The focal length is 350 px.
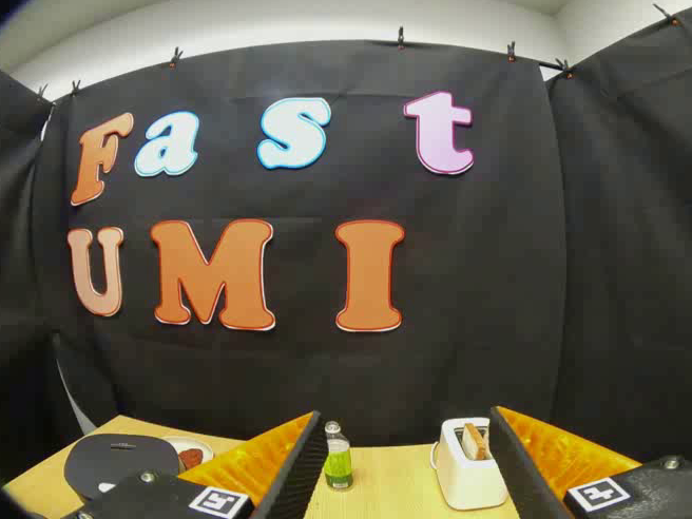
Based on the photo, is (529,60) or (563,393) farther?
(529,60)

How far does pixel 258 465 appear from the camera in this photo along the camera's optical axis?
3.94 inches

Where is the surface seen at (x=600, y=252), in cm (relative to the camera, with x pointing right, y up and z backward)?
(65.5, 2.4, -69.0)

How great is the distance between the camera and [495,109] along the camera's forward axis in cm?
83.7

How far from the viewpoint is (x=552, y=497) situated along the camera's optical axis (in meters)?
0.060

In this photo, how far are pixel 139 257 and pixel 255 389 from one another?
54.4cm

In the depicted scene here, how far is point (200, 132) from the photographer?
0.860 m

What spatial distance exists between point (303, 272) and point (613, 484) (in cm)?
81.9

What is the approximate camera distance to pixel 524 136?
830 mm

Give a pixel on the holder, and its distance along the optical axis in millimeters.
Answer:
(467,476), 436 millimeters

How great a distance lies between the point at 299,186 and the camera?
0.847 m

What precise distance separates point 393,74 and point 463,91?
215mm

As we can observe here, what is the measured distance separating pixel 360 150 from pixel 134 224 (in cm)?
70.8

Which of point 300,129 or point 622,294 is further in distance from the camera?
point 300,129

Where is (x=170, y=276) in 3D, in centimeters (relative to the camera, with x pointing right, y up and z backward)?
(-49.8, -5.2, -85.4)

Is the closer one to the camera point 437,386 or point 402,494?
point 402,494

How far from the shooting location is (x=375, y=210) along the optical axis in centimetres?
84.2

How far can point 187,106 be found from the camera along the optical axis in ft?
2.835

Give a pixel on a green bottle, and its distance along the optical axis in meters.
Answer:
(339, 461), 0.574 meters
